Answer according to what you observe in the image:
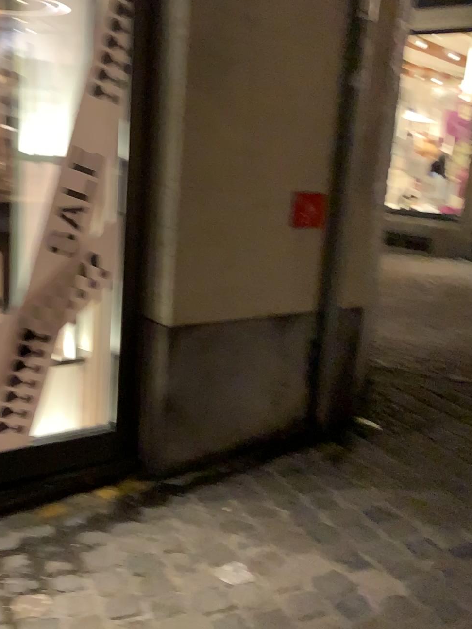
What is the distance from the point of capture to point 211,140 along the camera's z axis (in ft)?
8.00

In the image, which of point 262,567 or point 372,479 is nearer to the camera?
point 262,567

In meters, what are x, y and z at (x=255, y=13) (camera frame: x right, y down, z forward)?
(0.06, -0.95, 2.43)

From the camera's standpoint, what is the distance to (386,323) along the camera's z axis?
440cm

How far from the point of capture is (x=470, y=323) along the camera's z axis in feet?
14.6

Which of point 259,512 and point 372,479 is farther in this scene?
point 372,479

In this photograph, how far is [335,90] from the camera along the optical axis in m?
2.71

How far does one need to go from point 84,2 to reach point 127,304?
914 millimetres

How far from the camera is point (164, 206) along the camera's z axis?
7.79 ft

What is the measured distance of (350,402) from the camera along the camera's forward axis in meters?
3.09

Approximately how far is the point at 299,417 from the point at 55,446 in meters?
0.94

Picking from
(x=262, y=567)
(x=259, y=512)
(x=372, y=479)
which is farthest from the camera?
(x=372, y=479)

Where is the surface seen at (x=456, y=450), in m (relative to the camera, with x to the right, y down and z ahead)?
(0.76, 0.47, 2.71)

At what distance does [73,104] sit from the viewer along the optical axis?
2.25 meters

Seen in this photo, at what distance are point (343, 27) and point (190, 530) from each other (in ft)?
5.70

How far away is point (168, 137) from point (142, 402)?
847 mm

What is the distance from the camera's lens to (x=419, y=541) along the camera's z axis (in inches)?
86.0

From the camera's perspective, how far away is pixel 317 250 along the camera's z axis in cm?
283

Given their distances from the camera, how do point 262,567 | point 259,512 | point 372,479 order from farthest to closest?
point 372,479
point 259,512
point 262,567

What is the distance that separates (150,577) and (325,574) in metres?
0.46

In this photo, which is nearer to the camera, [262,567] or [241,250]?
[262,567]

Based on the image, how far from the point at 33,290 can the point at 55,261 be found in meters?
0.12

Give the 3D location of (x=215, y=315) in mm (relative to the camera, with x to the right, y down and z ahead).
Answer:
(-69, 4, 2598)
